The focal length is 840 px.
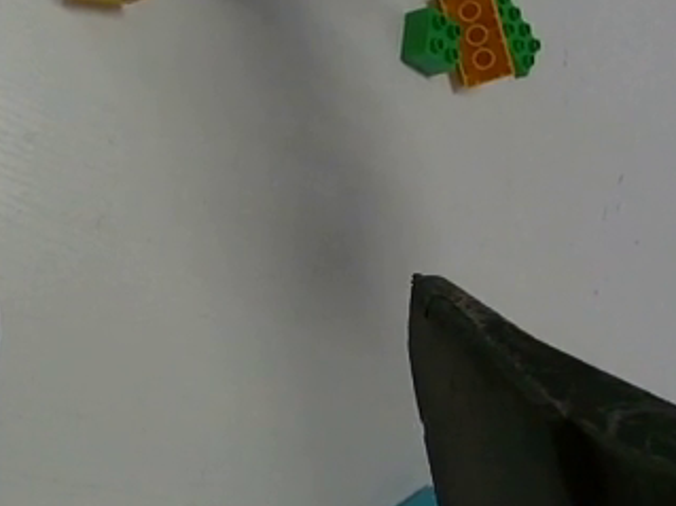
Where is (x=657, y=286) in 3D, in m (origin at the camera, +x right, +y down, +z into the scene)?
(0.283, 0.029, 0.788)

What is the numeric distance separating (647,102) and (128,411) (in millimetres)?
600

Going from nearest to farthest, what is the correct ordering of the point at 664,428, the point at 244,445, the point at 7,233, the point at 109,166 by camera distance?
the point at 664,428
the point at 7,233
the point at 109,166
the point at 244,445

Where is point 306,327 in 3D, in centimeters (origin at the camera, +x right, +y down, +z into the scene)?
(-1.8, 4.0, 45.4)

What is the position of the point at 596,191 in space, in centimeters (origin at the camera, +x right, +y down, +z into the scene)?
(20.8, -5.1, 70.7)

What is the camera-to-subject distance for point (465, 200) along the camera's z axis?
567 mm

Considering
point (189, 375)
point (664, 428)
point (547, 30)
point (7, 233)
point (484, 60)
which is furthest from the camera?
point (547, 30)

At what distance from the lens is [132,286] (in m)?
0.37

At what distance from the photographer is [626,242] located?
0.74m

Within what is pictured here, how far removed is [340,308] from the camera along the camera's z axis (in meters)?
0.47

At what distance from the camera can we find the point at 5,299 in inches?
12.78

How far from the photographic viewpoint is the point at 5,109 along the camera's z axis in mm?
324

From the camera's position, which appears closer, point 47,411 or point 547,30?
point 47,411

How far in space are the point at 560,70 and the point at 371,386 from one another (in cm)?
32.4

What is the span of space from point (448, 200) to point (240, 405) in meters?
0.21

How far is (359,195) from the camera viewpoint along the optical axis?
0.49 metres

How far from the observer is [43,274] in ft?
1.11

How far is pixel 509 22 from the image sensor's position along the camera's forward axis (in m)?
0.59

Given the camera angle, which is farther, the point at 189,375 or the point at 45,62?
the point at 189,375

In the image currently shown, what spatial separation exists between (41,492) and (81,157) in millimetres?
142

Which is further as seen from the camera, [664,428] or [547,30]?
[547,30]

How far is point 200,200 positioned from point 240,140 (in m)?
0.04

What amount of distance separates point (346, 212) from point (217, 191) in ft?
0.32
